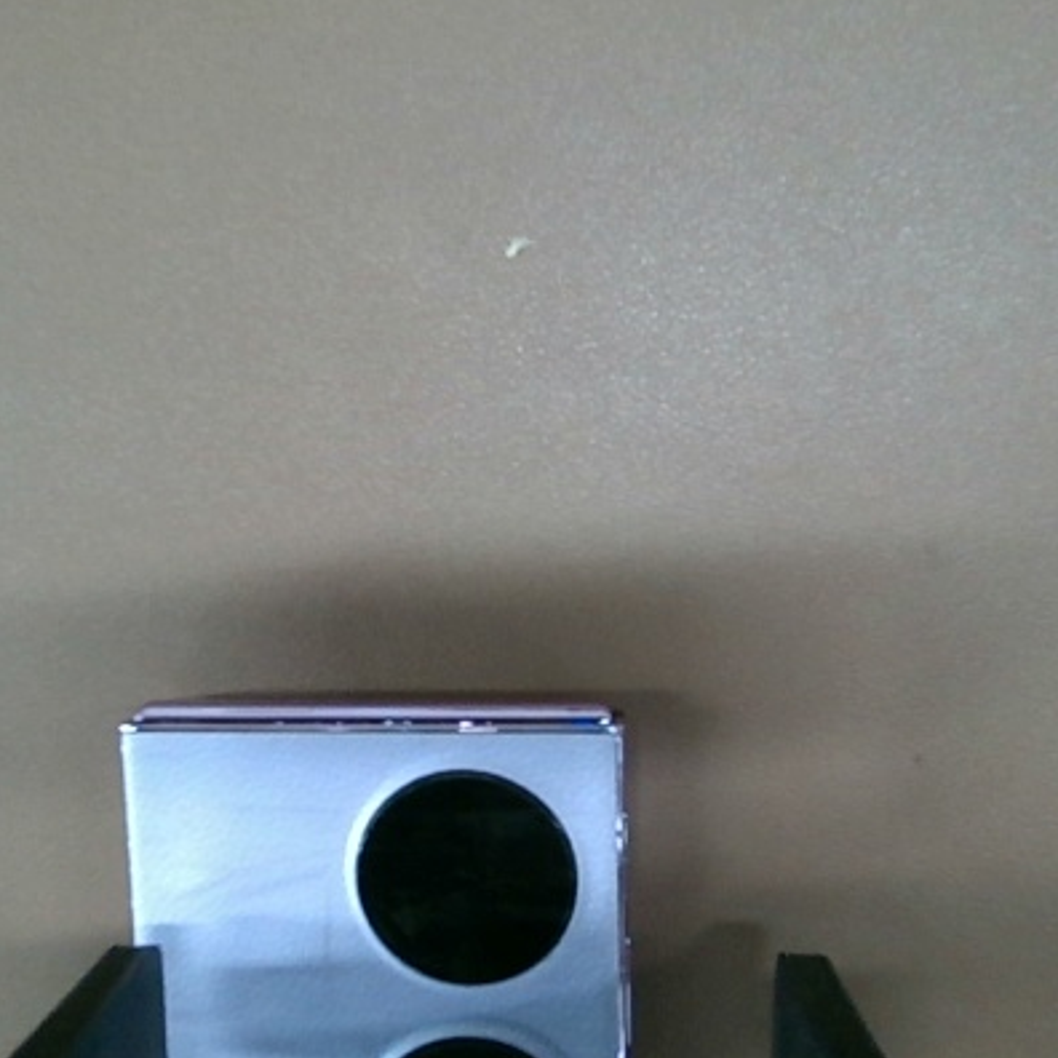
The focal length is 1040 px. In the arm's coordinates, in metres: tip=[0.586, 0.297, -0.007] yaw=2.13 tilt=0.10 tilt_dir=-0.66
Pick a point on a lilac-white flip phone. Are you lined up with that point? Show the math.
Lilac-white flip phone: pixel (372, 960)
Spot straight below the gripper: (472, 974)
Offset right in the image ≈ -0.013 m
Offset up in the image ≈ 0.008 m
Image right, in the arm's axes = (cos(yaw), sin(yaw)) = (cos(2.13), sin(2.13)) = (-0.531, 0.848)
Image up, in the arm's axes = (-sin(yaw), cos(yaw)) = (-0.848, -0.531)
Move = offset right · image right + offset up · image up = -0.013 · (-0.531, 0.848) + 0.008 · (-0.848, -0.531) = (0.000, -0.015) m
Goal = tip + move = (0.586, 0.297) + (0.000, -0.015) = (0.586, 0.282) m
Length of the move = √(0.000² + (-0.015)²) = 0.015 m
Lined up (within 0.02 m)? 0.015 < 0.02, so yes
